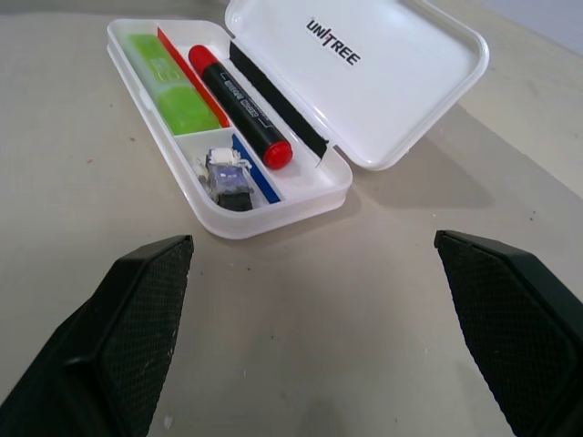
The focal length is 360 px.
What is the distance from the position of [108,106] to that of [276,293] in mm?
162

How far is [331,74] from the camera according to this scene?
25.0cm

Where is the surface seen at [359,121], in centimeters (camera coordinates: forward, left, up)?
(23.3, -4.7, 6.3)

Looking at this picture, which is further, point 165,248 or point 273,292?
point 273,292

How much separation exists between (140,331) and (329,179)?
168 mm

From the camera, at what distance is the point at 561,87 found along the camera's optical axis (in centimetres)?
45.6

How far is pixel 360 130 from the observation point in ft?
0.761

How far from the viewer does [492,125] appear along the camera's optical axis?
1.094 ft

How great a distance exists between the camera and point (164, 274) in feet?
0.264

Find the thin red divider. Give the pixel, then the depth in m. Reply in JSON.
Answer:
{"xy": [191, 78], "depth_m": 0.236}

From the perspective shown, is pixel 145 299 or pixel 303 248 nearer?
pixel 145 299

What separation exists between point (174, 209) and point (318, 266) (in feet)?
0.247

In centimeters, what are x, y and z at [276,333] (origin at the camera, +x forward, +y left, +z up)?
(14.2, 0.4, -4.6)

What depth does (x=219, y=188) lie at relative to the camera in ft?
0.575

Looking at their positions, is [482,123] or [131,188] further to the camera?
[482,123]

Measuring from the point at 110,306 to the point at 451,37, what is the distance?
0.756 feet

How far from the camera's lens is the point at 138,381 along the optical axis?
66 mm

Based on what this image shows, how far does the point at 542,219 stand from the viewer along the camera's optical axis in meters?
0.248
